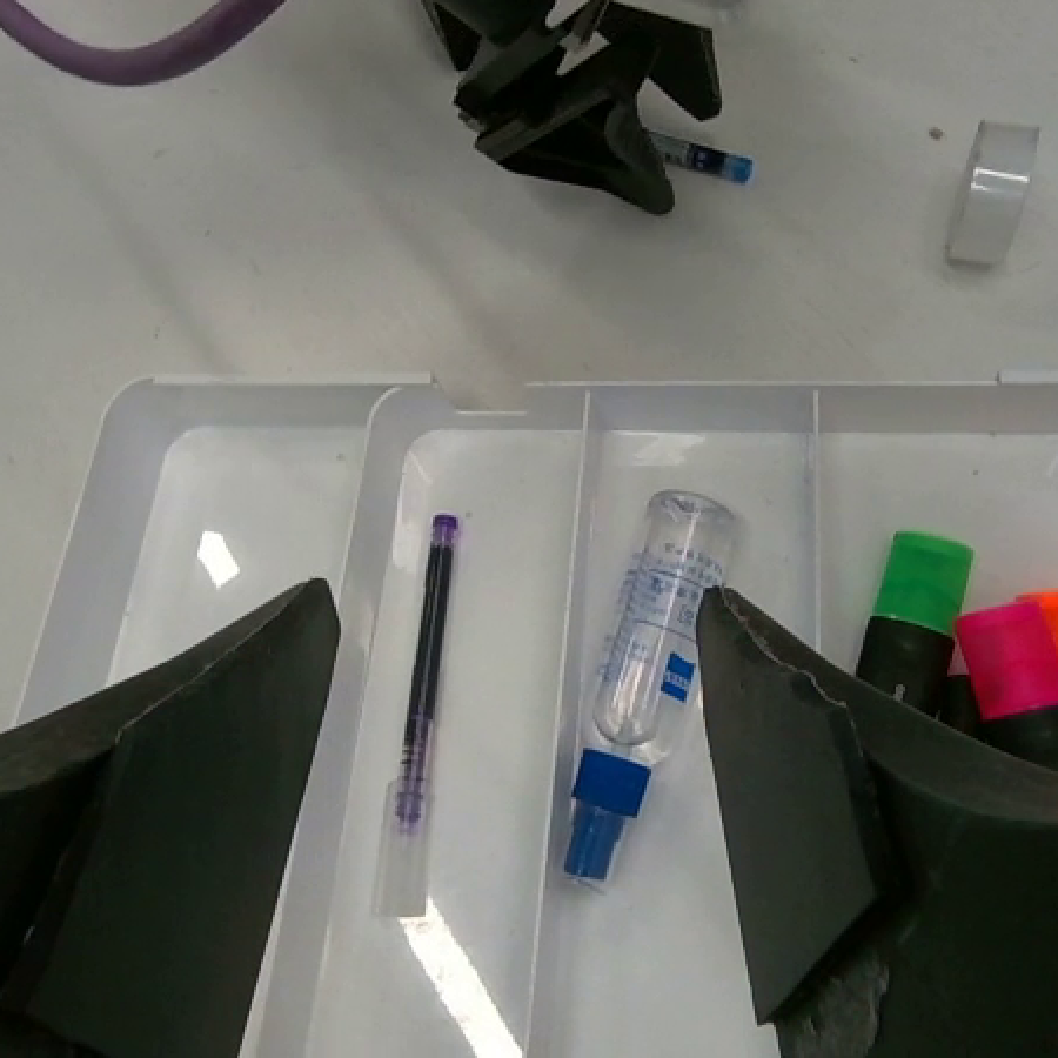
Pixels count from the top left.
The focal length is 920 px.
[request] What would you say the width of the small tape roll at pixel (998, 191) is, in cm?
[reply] 2.2 centimetres
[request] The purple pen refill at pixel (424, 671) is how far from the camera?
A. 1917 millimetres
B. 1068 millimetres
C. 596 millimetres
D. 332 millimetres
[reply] D. 332 millimetres
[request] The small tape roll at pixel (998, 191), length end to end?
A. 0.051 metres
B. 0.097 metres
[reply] A. 0.051 metres
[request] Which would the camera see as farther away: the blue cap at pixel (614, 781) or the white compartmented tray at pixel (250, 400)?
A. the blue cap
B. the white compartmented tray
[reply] B. the white compartmented tray
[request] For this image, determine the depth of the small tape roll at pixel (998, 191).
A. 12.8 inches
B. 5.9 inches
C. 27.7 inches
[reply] A. 12.8 inches
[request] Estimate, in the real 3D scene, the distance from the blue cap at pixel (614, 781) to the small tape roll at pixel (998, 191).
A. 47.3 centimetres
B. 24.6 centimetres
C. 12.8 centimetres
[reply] B. 24.6 centimetres
